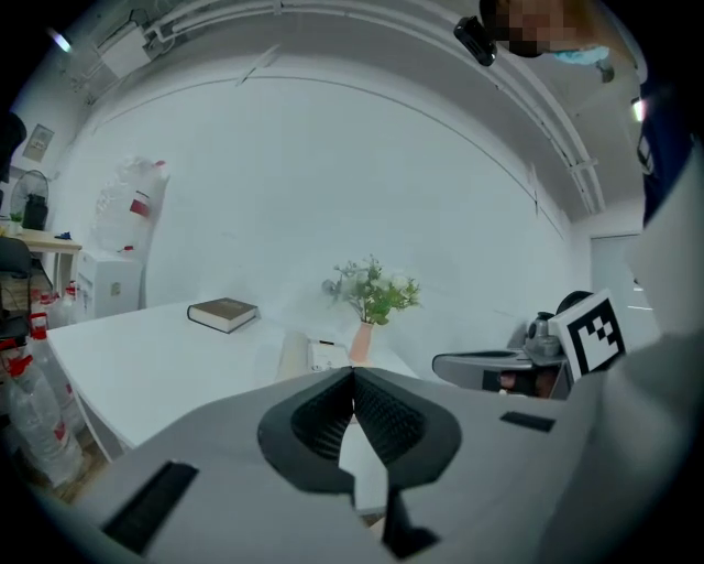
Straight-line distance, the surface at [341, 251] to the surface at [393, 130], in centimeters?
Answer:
The distance is about 72.1 centimeters.
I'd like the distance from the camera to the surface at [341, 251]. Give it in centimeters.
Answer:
The camera is 66.2 centimeters from the surface at [341, 251].
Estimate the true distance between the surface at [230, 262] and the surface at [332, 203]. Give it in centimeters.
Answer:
Around 49.4 centimeters.
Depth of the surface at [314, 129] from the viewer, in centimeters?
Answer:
The camera is 62.2 centimeters from the surface at [314, 129].
